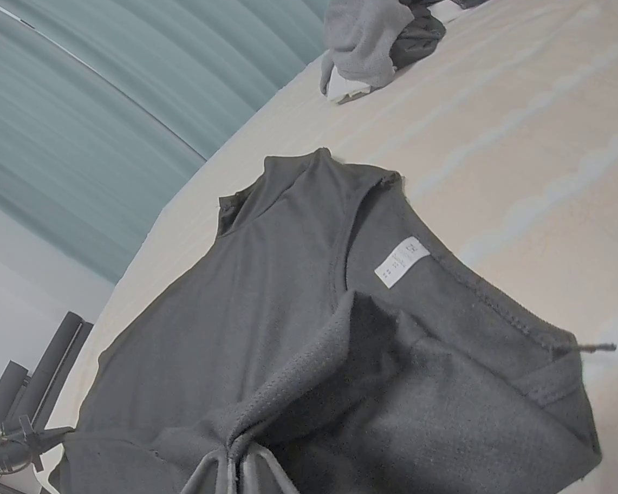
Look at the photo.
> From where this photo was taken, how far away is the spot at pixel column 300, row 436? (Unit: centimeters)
11.0 centimeters
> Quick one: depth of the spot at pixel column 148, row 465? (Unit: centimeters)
15.5 centimeters
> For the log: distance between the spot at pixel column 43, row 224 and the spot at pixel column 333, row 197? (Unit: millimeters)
2588 millimeters
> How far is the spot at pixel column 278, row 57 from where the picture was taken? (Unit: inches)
52.9 inches
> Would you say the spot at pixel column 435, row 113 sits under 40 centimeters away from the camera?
Yes
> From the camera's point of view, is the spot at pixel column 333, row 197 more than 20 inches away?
No
